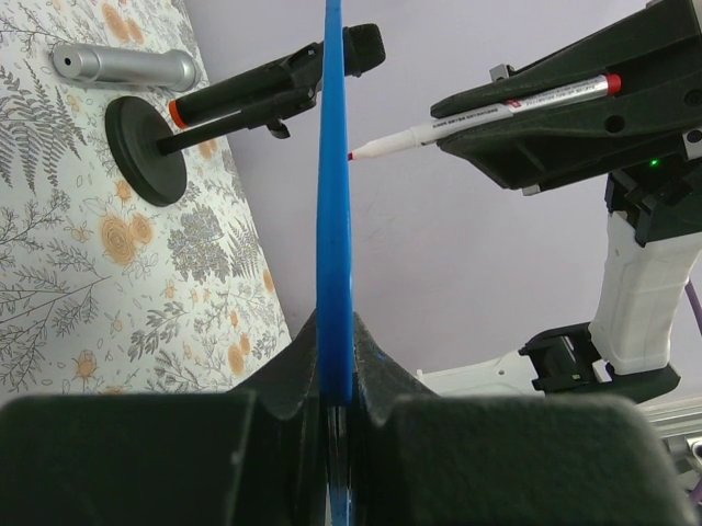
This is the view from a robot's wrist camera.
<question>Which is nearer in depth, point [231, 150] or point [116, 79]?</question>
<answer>point [116, 79]</answer>
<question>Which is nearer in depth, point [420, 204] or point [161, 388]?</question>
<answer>point [161, 388]</answer>
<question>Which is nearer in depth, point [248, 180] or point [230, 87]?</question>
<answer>point [230, 87]</answer>
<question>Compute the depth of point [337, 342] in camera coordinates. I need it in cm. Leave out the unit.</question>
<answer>8.9</answer>
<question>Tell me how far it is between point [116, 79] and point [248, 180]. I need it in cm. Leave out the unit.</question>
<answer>37.2</answer>
